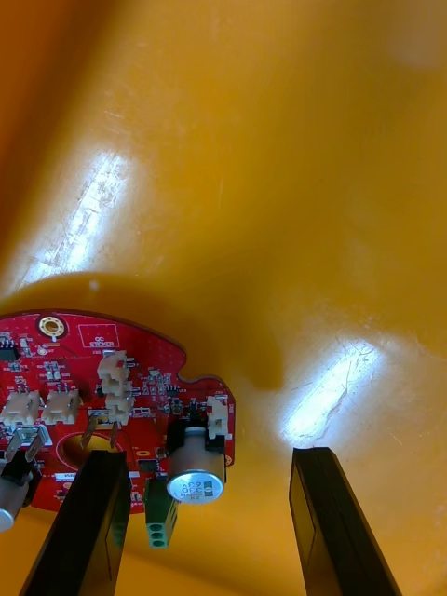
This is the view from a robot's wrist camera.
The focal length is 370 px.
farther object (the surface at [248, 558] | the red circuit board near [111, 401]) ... The surface at [248, 558].
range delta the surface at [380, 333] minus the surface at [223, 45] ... 29 millimetres.
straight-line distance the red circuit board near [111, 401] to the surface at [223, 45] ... 91 millimetres.
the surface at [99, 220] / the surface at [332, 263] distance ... 66 millimetres.
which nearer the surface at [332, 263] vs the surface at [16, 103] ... The surface at [16, 103].
